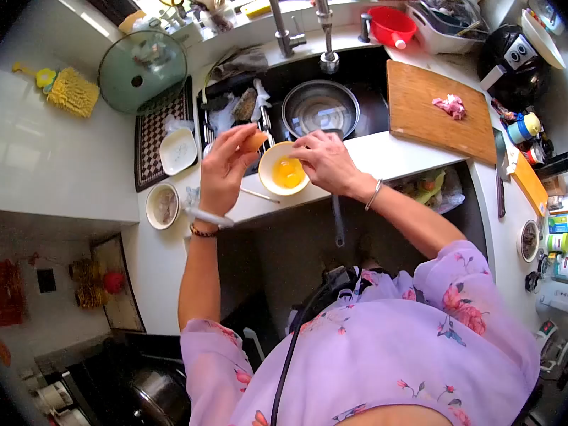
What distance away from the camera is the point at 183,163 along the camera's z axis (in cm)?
65.3

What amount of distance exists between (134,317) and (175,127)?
29.17 inches

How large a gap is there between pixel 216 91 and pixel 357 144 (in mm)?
536

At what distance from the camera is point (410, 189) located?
24.00 inches

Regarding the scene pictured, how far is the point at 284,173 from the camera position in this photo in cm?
55.9

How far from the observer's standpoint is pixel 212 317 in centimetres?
32.6

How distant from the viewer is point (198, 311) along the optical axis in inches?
12.25

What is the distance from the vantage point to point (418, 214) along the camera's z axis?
293 mm

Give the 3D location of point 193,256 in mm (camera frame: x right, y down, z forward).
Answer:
(-143, 68, 318)

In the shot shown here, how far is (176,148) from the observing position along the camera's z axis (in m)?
0.65

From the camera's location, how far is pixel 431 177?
587mm

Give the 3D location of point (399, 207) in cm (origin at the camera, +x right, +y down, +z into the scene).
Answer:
(17.8, -0.8, 30.4)

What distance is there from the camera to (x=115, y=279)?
67.4cm

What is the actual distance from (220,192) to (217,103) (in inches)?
21.70

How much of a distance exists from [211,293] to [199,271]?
0.04m

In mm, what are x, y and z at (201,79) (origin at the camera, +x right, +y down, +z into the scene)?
(-317, -508, 676)
